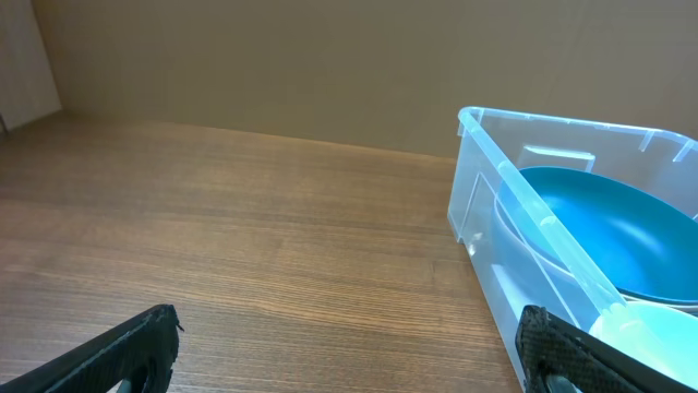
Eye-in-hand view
In the direction the fingers point, how far is the blue bowl seen at column 636, row 235 ahead of the jaws (cm)? Reply in plain English.

Roughly 26 centimetres ahead of the tips.

The blue bowl seen at column 636, row 235 left of the gripper? (yes/no)

no

